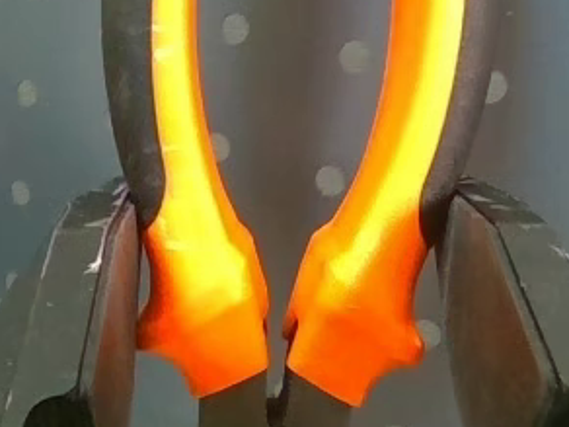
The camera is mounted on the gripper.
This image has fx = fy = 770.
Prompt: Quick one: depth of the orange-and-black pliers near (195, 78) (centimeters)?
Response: 11.8

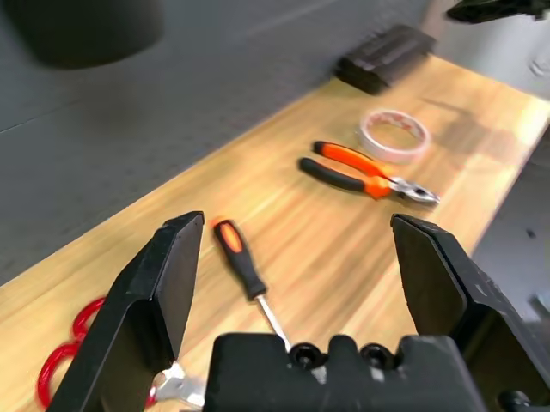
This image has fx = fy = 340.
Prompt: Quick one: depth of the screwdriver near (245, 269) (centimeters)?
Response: 29.2

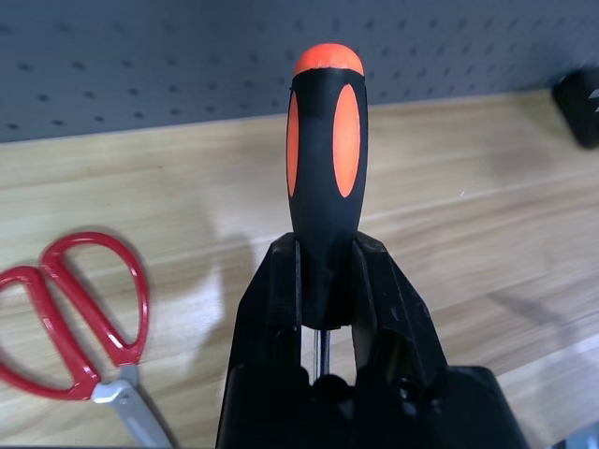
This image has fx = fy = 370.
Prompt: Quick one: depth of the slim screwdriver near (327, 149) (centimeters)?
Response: 11.0

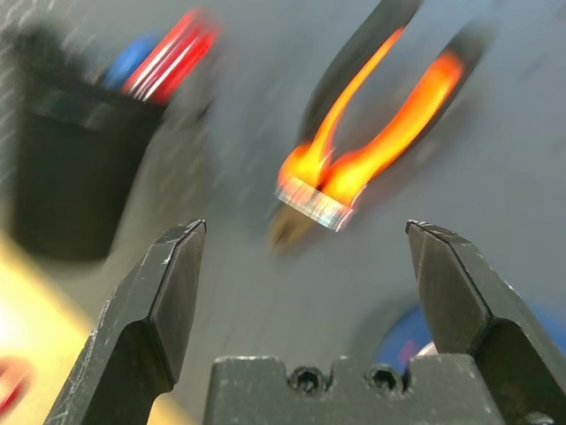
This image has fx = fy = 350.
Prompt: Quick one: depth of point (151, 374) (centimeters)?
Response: 8.7

